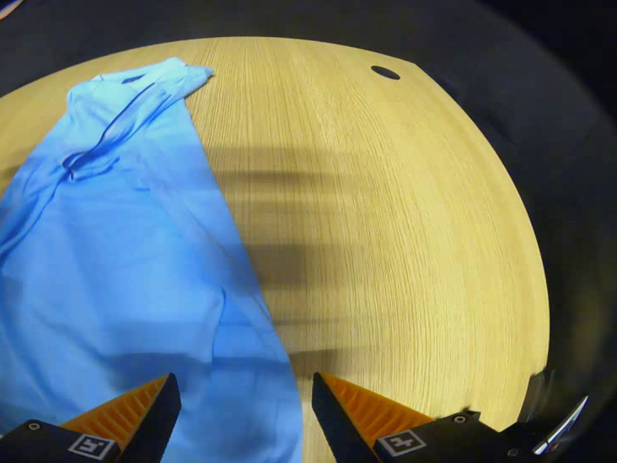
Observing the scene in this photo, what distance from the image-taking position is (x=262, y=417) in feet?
0.430

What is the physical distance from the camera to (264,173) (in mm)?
223

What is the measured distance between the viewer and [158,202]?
0.609 feet

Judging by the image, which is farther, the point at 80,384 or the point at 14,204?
the point at 14,204

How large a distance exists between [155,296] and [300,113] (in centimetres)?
25.2

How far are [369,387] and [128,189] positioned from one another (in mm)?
256

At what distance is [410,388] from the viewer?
0.161m

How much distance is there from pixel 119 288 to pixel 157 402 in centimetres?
9.8

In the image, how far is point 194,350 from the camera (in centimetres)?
14.2

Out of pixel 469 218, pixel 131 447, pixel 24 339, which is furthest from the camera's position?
pixel 469 218

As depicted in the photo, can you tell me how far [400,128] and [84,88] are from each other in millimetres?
415

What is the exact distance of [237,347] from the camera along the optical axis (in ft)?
0.493

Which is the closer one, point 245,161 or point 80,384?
point 80,384

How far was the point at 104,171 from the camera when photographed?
0.186 m

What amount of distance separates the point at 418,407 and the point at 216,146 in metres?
0.306

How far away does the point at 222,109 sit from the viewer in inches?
10.33

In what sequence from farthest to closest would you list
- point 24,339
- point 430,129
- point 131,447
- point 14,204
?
point 430,129
point 14,204
point 24,339
point 131,447

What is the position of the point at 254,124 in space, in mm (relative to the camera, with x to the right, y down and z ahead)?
(-49, -126, 254)

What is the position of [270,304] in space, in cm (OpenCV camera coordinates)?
(-2.4, 5.5, 17.1)

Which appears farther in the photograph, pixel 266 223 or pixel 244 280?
pixel 266 223

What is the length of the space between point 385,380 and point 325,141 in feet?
0.789

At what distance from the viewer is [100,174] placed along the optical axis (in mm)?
186

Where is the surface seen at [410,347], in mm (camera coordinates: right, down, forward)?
(82, 92, 176)
